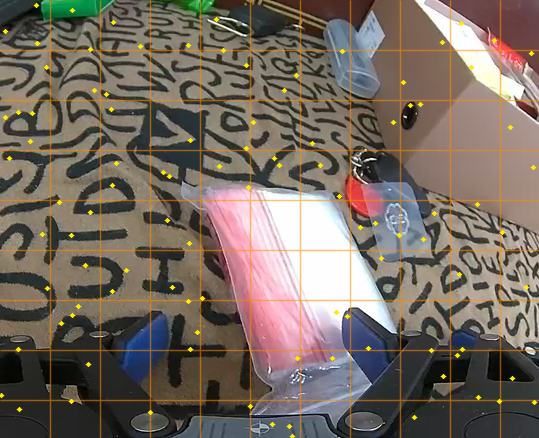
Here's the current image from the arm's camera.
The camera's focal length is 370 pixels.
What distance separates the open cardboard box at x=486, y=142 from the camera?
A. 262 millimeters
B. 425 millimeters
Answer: A.
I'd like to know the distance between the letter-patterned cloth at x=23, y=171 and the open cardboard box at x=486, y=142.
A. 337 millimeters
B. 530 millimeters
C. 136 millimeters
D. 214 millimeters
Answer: A.
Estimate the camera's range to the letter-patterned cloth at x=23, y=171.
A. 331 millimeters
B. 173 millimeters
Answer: B.
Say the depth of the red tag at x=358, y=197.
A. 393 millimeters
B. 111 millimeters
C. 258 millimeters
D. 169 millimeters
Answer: C.
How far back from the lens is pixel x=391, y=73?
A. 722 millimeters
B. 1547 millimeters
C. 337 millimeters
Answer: C.
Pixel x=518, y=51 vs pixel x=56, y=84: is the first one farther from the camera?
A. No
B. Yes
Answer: B.
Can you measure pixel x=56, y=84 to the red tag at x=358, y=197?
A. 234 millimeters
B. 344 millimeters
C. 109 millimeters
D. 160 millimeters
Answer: A.
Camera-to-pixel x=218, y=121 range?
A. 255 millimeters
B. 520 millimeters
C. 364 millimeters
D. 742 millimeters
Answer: A.
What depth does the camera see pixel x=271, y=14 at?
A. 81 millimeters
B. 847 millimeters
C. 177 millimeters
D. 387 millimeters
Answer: D.
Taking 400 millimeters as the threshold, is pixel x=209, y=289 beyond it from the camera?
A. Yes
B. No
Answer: B.
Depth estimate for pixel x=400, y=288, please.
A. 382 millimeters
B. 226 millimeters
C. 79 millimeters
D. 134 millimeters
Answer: B.
